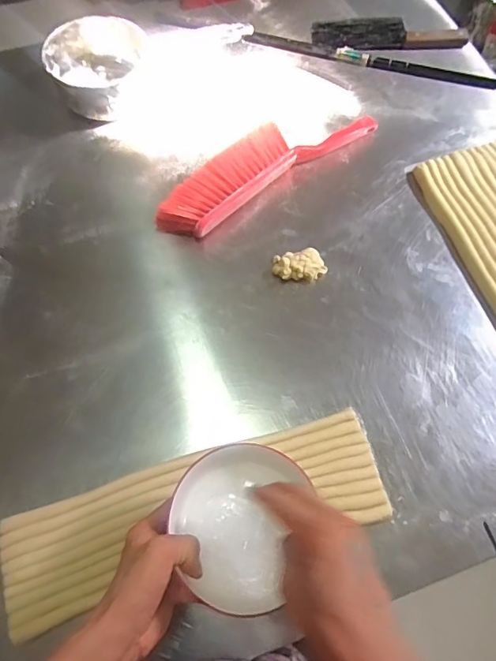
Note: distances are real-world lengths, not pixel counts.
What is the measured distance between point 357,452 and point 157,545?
0.891 feet

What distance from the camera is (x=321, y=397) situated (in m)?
0.594

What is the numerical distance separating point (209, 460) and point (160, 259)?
1.154ft

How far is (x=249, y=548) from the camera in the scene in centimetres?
42.5

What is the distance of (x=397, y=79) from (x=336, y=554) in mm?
841

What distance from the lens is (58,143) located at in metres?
0.772

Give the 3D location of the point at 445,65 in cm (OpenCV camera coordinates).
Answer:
(37.2, -50.2, 85.1)

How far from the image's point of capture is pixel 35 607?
48.0 cm

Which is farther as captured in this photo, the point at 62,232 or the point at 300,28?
the point at 300,28

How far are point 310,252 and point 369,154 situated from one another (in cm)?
23.5

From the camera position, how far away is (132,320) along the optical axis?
628 millimetres

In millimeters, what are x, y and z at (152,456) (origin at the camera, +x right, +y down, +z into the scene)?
(-117, 154, 551)

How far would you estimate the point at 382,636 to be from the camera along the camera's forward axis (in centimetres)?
27.6

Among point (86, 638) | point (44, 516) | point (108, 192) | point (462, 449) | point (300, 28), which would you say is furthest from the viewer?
point (300, 28)

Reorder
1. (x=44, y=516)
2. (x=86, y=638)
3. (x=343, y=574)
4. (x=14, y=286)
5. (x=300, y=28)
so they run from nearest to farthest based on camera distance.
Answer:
(x=343, y=574) → (x=86, y=638) → (x=44, y=516) → (x=14, y=286) → (x=300, y=28)

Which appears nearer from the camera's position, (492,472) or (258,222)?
(492,472)

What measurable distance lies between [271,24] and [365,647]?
1.028 meters

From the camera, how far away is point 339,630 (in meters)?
0.278

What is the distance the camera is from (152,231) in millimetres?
691

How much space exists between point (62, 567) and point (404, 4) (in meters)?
1.138

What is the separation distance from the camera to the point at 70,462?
0.548 m

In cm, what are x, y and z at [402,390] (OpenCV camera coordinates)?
(20.4, 8.0, 59.5)

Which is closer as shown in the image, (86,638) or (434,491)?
(86,638)
